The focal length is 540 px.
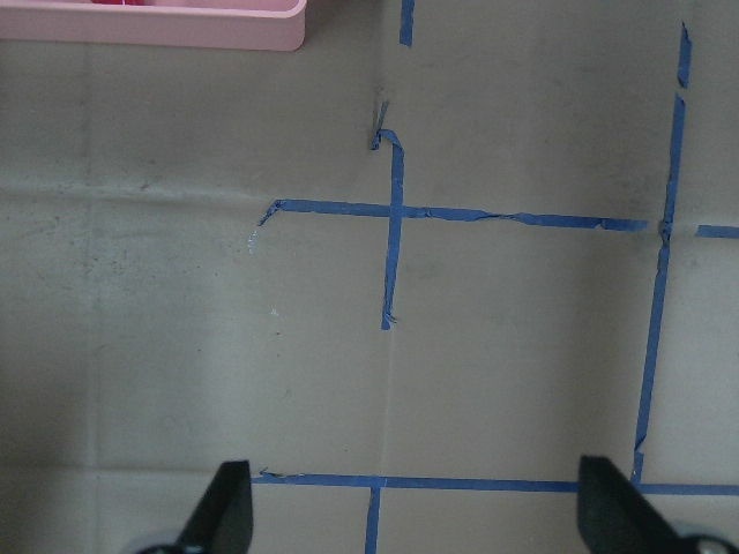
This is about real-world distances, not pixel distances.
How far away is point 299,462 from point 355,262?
0.18 metres

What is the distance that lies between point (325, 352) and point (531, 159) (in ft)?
0.80

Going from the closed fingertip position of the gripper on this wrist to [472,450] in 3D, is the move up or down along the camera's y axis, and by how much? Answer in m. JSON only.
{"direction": "down", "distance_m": 0.099}

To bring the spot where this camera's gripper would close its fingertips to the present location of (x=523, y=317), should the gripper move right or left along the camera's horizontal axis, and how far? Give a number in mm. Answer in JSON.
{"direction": "right", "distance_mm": 122}

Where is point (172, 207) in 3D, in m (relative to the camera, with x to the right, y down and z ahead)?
(-0.165, -0.058, 0.446)

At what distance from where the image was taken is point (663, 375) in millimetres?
487

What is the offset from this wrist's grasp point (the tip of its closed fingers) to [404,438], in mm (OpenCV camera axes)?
(17, 86, 319)

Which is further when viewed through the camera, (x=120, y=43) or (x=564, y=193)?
(x=564, y=193)

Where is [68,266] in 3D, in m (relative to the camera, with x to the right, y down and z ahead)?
(-0.252, -0.009, 0.446)

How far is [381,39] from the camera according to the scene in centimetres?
43.9

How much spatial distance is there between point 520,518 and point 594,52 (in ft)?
1.37

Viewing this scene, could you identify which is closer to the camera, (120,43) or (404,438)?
(120,43)

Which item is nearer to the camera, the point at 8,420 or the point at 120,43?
the point at 120,43

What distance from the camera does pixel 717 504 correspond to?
50.5 cm

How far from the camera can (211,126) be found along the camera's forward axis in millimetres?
440

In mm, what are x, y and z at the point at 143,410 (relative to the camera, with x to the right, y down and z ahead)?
(-197, 115, 464)

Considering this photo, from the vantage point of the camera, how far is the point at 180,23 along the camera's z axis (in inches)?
14.05

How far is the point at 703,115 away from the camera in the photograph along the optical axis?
0.46m

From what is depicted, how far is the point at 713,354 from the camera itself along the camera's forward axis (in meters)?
0.49

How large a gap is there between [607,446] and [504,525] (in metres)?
0.12

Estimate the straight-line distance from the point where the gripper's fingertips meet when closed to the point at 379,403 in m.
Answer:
0.32

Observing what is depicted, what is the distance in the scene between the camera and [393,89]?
0.45 m

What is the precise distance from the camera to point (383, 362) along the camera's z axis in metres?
0.47

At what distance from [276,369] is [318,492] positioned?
0.12 m

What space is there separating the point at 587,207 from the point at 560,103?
0.09 meters
